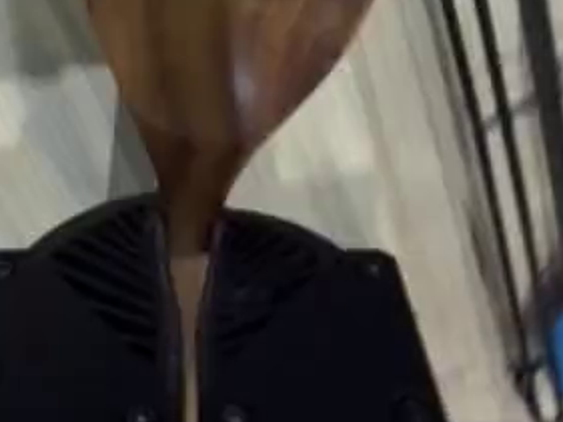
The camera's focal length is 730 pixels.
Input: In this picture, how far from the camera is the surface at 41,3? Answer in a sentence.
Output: It's roughly 22.0 centimetres from the lens.
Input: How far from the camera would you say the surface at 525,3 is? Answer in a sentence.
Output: It's 17.6 centimetres away.
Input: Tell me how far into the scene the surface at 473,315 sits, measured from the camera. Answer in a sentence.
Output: The depth is 35.5 centimetres.
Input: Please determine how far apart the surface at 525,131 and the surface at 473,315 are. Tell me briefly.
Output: Close to 9.4 centimetres.
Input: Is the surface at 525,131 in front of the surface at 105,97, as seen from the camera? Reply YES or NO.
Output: NO.
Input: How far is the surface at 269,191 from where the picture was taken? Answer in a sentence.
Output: Its depth is about 28.5 centimetres.
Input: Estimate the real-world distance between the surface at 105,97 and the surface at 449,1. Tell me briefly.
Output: Somewhere around 12.1 centimetres.
